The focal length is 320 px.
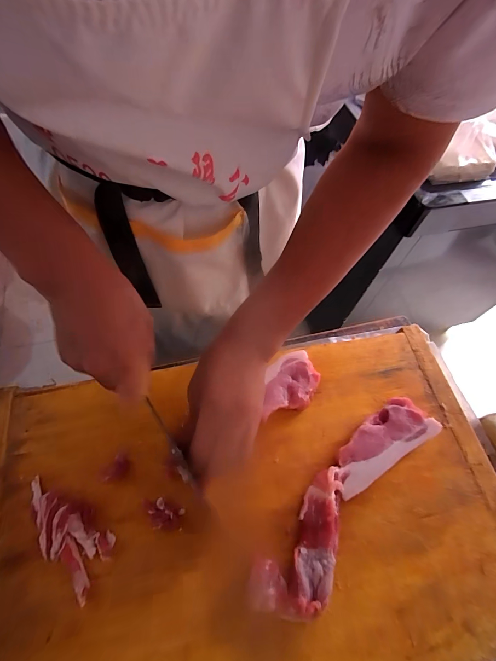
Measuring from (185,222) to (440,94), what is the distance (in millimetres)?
249

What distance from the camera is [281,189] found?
15.92 inches

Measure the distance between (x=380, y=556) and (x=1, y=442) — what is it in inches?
16.82

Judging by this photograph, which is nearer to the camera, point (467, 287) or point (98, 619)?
point (98, 619)

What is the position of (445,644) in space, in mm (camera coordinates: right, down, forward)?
(189, 300, 302)

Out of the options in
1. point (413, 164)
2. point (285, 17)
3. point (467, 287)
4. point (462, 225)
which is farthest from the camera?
point (467, 287)

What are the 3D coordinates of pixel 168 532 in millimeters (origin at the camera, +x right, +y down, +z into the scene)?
(-80, 205, 321)

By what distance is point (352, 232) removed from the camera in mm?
325

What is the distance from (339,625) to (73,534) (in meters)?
0.27

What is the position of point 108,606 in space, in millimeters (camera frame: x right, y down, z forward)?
(-129, 254, 291)

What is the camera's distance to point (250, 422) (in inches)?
12.48

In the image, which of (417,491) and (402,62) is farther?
(417,491)

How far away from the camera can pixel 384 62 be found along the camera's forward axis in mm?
194

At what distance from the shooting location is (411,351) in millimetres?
457

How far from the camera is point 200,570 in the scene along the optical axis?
310 millimetres

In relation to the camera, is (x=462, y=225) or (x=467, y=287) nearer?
(x=462, y=225)

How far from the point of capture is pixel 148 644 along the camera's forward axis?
0.28 metres

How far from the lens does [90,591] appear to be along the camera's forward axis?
0.30 metres

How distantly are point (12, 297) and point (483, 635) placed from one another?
179.8 centimetres

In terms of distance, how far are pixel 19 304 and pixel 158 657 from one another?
1578mm

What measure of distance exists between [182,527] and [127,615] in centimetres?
7.9

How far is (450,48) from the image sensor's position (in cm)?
18.8

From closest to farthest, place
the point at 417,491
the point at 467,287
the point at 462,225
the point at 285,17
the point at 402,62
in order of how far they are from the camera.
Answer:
the point at 285,17 → the point at 402,62 → the point at 417,491 → the point at 462,225 → the point at 467,287
